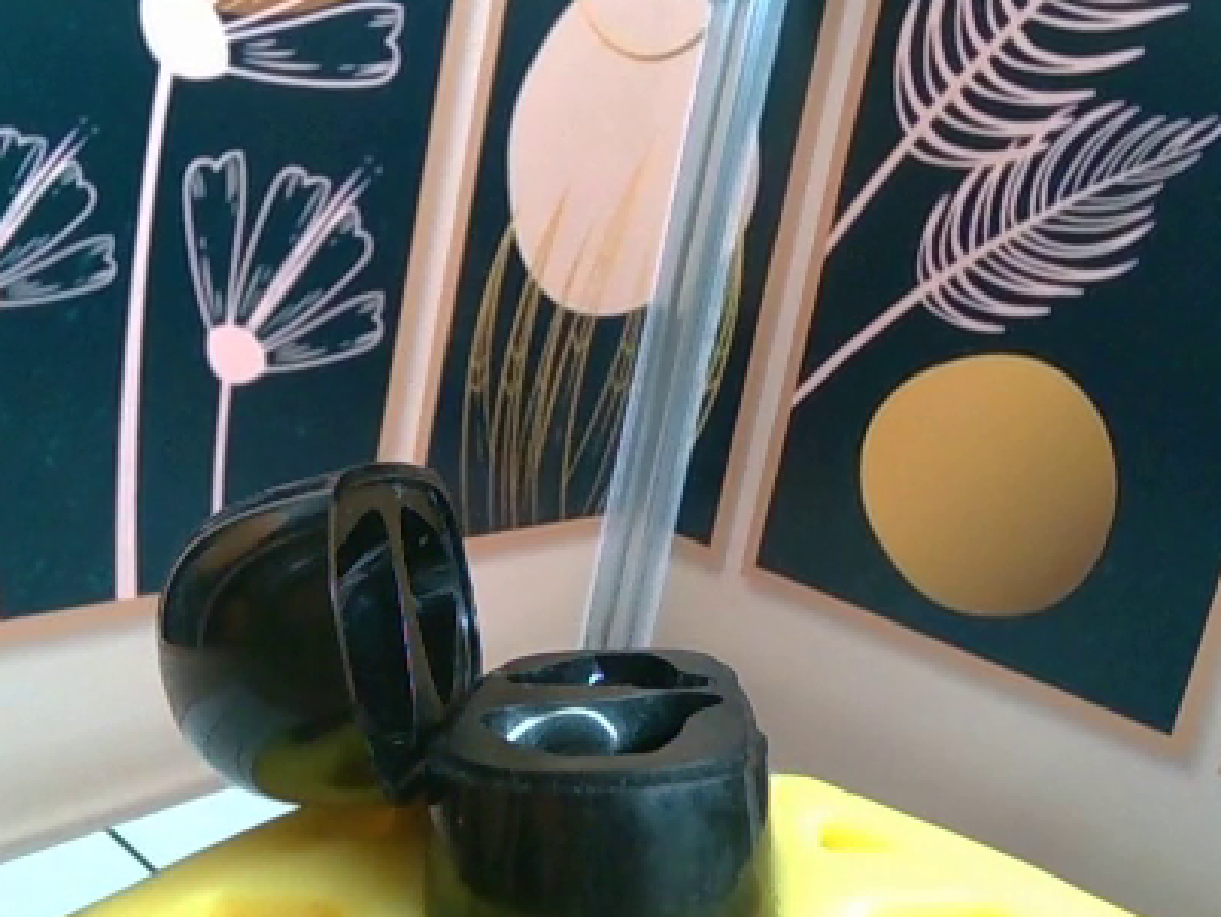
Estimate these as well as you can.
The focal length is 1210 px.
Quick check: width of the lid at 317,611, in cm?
2.4 cm
